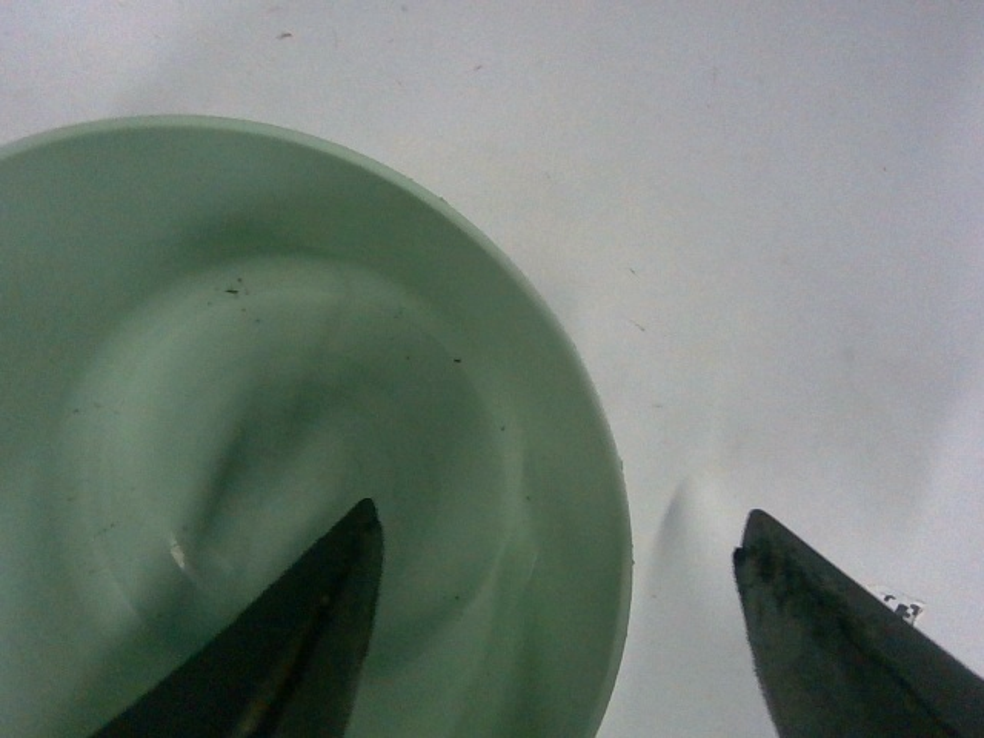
**Question:** Which way is the green bowl seen at (291, 383) from the hand, and how far along each of the hand's axes in millimeters?
**Answer:** 53 millimeters left; 7 millimeters up; 33 millimeters forward

